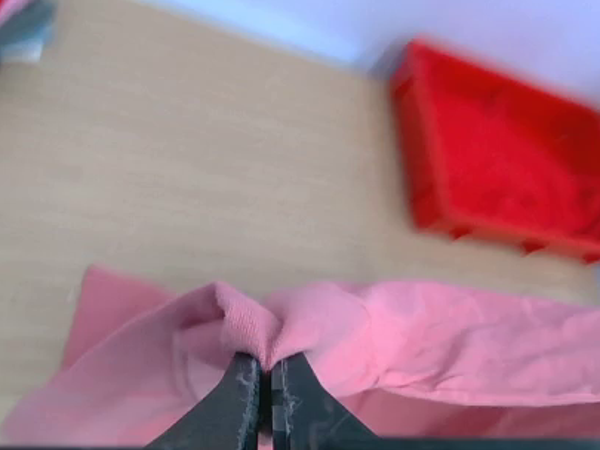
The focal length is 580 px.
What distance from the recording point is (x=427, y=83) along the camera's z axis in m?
0.837

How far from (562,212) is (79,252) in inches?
28.22

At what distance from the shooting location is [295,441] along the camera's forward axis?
7.7 centimetres

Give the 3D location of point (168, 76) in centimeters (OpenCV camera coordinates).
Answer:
(-14.9, -16.7, 66.8)

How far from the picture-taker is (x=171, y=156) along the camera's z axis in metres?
0.628

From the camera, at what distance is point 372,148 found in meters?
0.785

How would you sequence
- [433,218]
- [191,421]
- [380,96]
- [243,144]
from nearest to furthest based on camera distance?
[191,421], [243,144], [433,218], [380,96]

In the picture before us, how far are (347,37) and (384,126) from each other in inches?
6.11

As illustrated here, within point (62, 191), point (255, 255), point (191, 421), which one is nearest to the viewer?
point (191, 421)

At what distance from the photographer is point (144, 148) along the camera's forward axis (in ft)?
2.018

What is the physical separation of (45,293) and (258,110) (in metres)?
0.336

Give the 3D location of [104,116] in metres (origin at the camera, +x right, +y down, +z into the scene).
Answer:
(-0.203, -0.112, 0.607)

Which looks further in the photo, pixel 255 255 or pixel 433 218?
pixel 433 218

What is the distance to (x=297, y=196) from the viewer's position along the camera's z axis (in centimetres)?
69.0

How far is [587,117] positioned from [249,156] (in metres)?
0.668

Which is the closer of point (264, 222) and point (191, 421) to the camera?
point (191, 421)

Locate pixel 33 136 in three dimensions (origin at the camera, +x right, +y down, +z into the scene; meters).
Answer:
(-0.257, -0.085, 0.559)

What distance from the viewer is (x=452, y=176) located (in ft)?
2.675

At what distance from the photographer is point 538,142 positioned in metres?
0.952

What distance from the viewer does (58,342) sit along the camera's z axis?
0.495 metres

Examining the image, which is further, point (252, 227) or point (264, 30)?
point (264, 30)

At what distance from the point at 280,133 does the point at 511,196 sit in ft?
1.211

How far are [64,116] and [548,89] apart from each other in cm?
76.9
